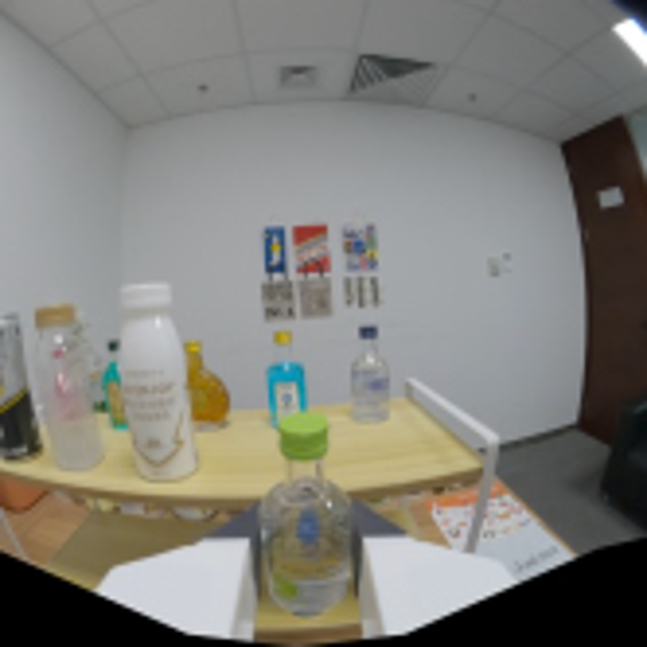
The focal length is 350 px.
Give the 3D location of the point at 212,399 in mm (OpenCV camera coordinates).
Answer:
(-112, 77, 327)

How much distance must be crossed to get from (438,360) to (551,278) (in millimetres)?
1195

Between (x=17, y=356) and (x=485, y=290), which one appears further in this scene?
(x=485, y=290)

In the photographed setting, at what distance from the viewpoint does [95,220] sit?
1561 millimetres

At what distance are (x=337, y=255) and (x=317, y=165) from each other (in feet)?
1.954

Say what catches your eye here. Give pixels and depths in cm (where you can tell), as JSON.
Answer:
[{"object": "dark brown door", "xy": [609, 274]}, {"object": "bright strip light", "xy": [645, 44]}, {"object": "floor", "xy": [543, 469], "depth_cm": 184.9}, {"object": "bench", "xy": [348, 457], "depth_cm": 26.0}, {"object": "green-capped bottle", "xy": [305, 532], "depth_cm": 9.7}, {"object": "square air vent", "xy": [387, 72], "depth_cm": 160.0}]

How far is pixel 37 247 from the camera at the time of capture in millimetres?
1056

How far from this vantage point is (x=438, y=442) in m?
0.274

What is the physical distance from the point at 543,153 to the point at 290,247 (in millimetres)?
2319

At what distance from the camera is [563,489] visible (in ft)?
5.095

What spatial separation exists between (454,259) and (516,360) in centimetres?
88.3

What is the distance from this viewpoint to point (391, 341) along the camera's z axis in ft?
6.860

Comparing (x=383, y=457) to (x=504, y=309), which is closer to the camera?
(x=383, y=457)

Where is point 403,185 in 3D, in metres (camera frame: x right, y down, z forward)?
(0.527, -0.898, 2.043)

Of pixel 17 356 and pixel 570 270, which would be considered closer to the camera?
pixel 17 356

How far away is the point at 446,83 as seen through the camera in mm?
1662

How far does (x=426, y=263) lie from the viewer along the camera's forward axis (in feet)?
6.841

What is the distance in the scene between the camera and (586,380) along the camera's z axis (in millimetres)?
2269
